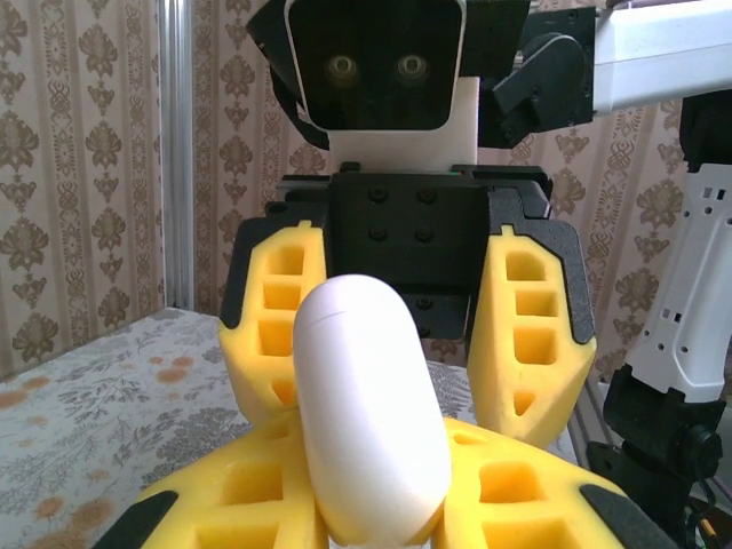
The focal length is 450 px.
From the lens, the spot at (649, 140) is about 0.636 m away.
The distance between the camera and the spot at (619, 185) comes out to 0.661 m.
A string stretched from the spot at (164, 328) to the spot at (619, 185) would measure 0.764 m.
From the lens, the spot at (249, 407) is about 0.114 m away.
